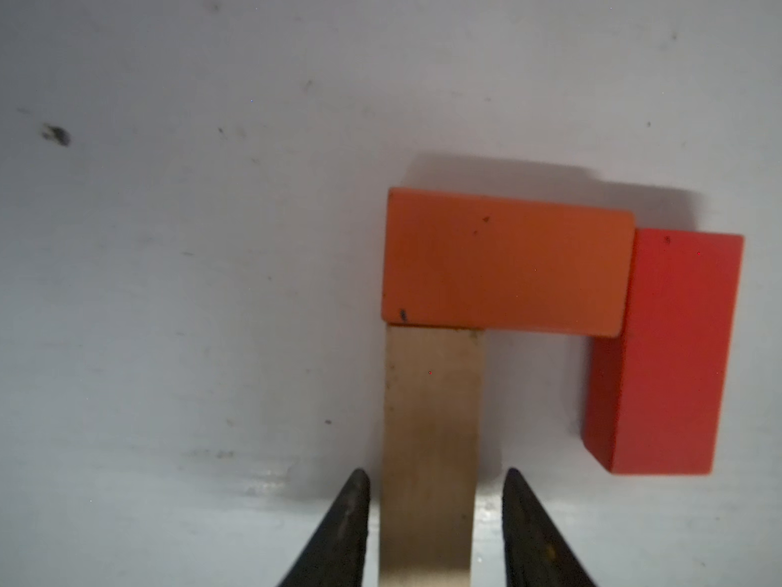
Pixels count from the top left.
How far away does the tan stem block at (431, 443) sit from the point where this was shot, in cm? around 8.4 cm
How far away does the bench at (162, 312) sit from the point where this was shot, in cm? around 8.9 cm
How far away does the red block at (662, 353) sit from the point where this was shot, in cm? around 8.5 cm
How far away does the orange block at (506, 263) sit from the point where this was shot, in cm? around 8.0 cm
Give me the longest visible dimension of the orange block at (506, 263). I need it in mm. around 59 mm
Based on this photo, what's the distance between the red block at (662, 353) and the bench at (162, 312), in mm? around 130 mm
